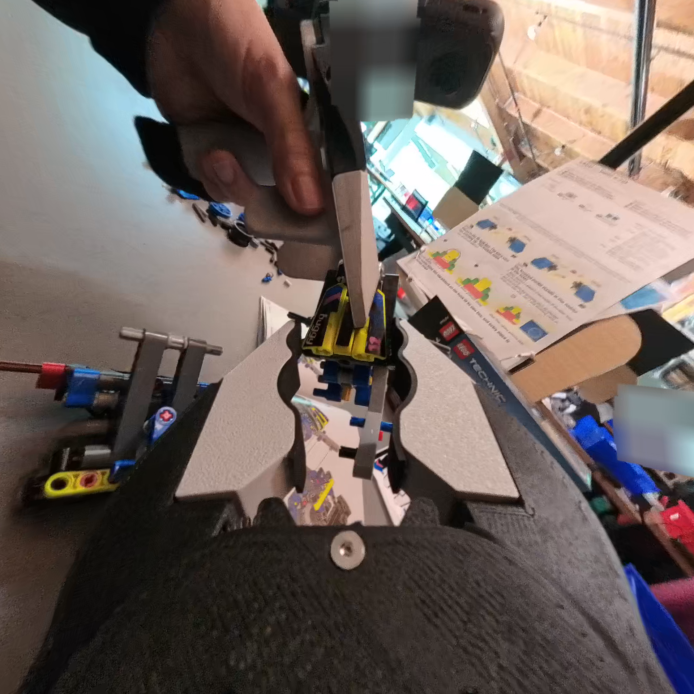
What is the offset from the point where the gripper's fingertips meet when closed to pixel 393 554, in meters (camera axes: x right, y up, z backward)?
(0.008, -0.049, 0.104)

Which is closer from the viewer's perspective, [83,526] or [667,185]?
[83,526]

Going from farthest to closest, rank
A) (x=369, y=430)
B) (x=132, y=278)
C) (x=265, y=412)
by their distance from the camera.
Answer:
(x=132, y=278) → (x=369, y=430) → (x=265, y=412)

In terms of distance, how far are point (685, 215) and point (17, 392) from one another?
82.6cm

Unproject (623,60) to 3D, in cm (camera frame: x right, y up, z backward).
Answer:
(323.1, 335.4, -340.5)

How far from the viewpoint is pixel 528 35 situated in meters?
4.174

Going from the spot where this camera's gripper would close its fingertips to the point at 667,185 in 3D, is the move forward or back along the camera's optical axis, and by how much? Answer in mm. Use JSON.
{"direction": "forward", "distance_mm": 3936}

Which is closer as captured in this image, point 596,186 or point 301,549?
point 301,549

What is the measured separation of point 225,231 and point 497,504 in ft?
1.467

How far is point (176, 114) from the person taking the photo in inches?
6.24

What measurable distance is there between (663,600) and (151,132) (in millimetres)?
656

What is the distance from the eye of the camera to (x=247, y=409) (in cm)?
8.2

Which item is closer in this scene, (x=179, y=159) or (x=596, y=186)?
(x=179, y=159)

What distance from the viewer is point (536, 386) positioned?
1.318ft

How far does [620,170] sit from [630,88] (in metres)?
1.151

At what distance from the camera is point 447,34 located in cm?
14.9

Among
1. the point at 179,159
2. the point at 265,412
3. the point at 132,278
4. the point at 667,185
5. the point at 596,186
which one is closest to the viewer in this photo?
the point at 265,412

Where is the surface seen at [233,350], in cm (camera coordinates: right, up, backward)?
(-10.9, -0.3, -27.9)

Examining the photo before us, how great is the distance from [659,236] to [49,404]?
0.748 m

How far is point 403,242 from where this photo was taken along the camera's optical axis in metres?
2.249

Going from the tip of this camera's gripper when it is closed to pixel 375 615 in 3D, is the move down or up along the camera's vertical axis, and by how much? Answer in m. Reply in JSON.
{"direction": "down", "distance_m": 0.054}

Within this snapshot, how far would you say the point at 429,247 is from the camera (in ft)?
1.850

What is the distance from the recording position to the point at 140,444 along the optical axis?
0.396 ft

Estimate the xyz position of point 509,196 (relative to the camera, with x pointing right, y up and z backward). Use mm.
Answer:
(315, 292, -564)

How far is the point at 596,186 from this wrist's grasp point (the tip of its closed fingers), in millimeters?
661

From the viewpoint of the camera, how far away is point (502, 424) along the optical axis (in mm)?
78

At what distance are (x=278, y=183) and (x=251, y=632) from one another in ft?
0.479
